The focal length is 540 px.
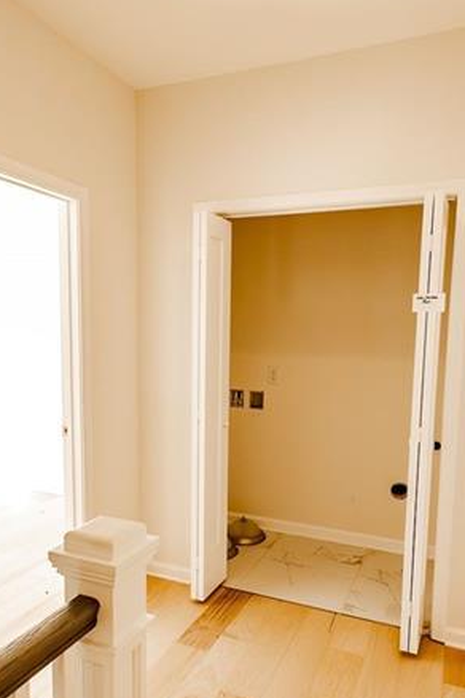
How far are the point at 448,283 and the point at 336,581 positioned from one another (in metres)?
1.85

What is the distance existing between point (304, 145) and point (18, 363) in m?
3.42

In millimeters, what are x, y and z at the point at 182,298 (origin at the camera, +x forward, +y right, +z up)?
(3044, -280, 272)

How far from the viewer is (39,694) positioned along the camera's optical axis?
2168 millimetres

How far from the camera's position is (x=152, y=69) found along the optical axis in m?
2.86

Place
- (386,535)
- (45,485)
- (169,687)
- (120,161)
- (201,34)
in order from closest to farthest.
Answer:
(169,687) → (201,34) → (120,161) → (386,535) → (45,485)

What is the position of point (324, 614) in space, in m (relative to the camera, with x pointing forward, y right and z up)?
(2.72, 0.48, -1.40)

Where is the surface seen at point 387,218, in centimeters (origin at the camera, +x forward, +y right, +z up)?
(353, 99, 82)

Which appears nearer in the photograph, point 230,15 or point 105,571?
point 105,571

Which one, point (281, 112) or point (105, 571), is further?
point (281, 112)

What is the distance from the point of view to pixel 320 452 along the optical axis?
378cm

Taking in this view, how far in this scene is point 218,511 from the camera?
2993 millimetres

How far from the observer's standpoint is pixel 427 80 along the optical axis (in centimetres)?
250

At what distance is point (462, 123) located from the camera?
2.44m

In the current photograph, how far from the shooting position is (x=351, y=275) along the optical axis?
3646mm

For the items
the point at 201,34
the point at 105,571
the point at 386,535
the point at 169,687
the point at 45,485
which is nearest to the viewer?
the point at 105,571

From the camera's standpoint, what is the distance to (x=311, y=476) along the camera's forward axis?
3.81 metres

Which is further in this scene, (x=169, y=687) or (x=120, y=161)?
(x=120, y=161)

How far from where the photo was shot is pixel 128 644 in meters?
1.06

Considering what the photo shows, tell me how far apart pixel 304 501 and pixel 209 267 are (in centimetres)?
194

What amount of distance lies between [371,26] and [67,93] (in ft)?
4.52

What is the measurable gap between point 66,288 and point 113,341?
1.37 ft

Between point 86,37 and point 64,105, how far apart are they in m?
0.32
